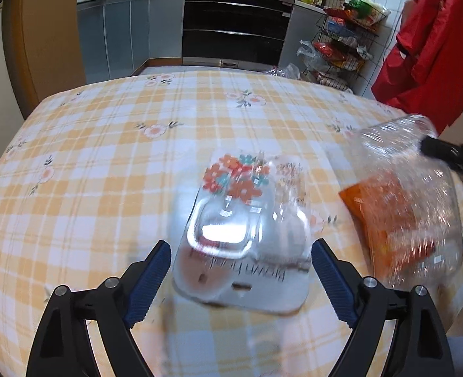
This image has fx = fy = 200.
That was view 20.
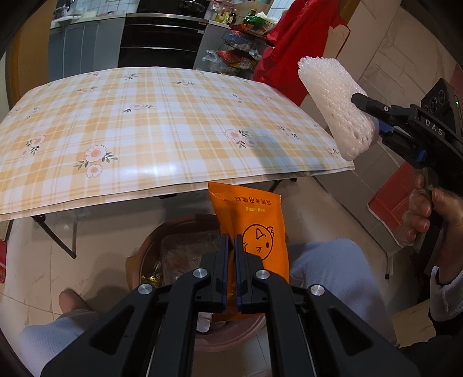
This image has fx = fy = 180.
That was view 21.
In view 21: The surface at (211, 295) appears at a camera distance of 0.07 meters.
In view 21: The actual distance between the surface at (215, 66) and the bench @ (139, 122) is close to 1.48 meters.
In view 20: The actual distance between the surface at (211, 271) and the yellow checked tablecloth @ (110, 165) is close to 0.16 meters.
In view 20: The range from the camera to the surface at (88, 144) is 0.22 meters.
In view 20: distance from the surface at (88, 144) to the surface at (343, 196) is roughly 0.33 meters
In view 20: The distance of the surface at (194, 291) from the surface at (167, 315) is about 0.03 meters.
